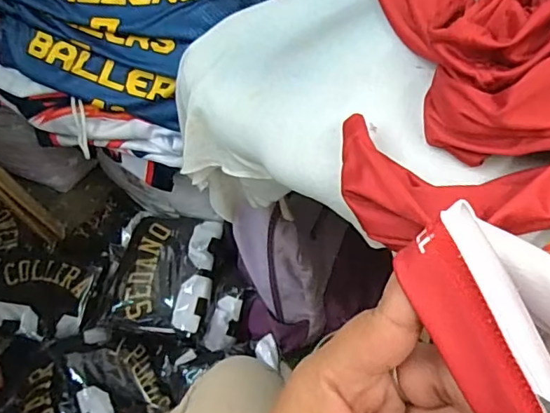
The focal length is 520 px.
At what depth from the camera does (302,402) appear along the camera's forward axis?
0.202 m

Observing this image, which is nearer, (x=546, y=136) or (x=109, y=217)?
(x=546, y=136)

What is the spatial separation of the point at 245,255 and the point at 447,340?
69.1cm

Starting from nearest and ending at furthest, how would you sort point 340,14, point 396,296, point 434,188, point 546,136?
1. point 396,296
2. point 546,136
3. point 434,188
4. point 340,14

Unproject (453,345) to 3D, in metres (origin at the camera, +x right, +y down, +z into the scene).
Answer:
(0.062, 0.048, 0.182)

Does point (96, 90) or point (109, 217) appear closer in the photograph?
point (96, 90)

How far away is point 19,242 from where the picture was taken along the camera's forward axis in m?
1.163

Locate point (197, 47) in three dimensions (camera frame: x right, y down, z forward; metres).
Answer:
(-0.092, -0.191, 0.608)

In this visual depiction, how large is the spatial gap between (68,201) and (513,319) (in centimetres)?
130.3

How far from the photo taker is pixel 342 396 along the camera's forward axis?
0.196 m

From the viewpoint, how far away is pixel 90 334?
1.064 m

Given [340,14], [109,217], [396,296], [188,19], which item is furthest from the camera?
[109,217]

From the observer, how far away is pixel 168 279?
994 millimetres

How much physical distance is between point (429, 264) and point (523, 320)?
35 mm

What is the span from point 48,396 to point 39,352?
4.94 inches

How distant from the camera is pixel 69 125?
870mm

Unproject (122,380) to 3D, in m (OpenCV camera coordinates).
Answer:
(-0.271, 0.308, 0.970)

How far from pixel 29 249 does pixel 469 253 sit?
3.849 feet

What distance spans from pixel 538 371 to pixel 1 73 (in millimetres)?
943

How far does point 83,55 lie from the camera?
81.5cm

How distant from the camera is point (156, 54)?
790mm

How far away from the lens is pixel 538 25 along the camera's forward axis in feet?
0.985

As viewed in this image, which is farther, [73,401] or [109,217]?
[109,217]
